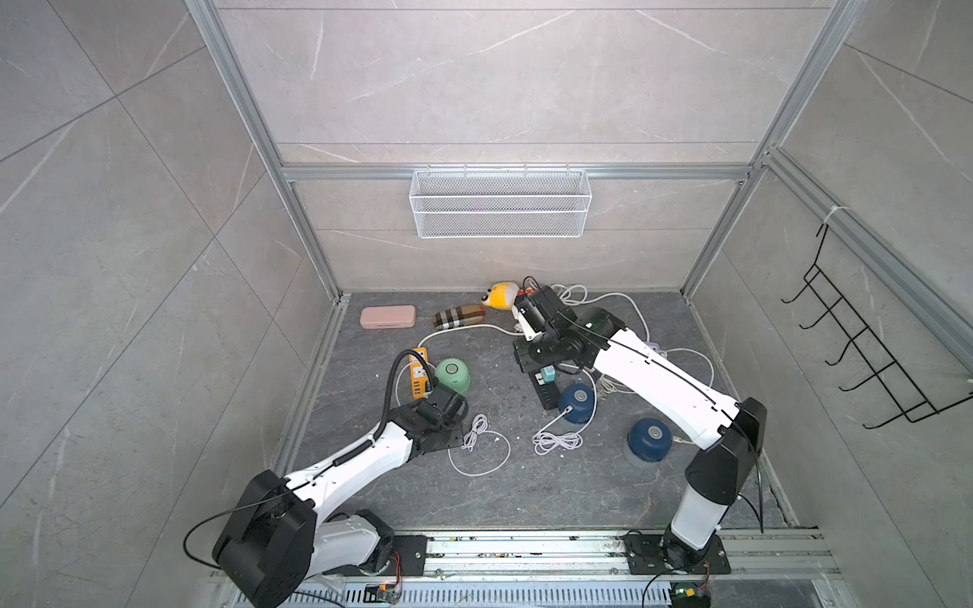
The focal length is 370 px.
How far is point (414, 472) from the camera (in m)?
0.861
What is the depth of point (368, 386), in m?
1.004
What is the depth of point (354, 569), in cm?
73.6
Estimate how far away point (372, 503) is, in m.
0.822
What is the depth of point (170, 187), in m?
0.646
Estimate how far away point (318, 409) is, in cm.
96.8
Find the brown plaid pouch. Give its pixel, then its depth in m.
(453, 316), 1.122 m
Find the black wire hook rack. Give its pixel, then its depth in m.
(883, 367), 0.643 m
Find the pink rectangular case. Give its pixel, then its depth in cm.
(380, 316), 115.4 cm
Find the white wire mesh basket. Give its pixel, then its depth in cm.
(538, 207), 90.2 cm
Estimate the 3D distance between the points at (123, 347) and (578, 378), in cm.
92.6
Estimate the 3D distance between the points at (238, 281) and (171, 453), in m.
0.358
